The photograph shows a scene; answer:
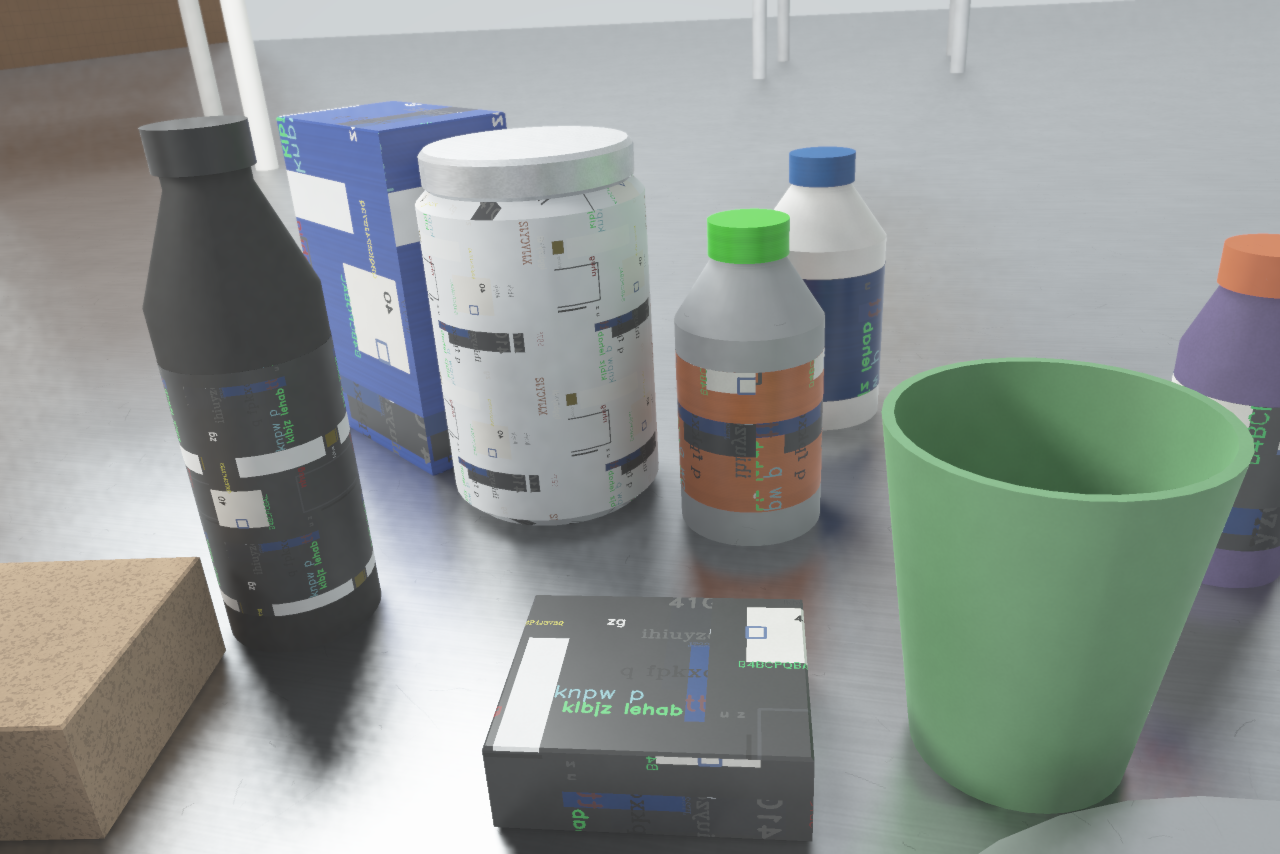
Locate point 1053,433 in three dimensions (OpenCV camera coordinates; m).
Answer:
(0.117, 0.002, 0.280)

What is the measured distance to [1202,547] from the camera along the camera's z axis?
21.8 centimetres

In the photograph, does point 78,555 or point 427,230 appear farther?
point 78,555

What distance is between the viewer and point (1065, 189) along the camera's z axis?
0.920 metres

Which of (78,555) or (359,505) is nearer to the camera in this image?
(359,505)

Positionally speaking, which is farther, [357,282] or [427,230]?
[357,282]

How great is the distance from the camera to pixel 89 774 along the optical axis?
0.260 meters

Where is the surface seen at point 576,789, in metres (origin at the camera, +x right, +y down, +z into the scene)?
(-0.016, 0.093, 0.253)

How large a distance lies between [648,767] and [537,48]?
3256mm

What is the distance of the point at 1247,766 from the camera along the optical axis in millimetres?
268

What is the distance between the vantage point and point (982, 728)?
24.9 centimetres

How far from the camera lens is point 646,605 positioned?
302mm

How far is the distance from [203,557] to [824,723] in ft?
0.840

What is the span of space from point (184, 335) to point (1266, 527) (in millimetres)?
352

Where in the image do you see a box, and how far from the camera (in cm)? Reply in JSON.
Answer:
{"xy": [656, 719], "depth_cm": 25.6}

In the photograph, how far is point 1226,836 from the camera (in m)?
0.231

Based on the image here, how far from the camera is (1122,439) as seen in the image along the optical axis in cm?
26.9

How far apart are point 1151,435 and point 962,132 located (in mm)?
1087
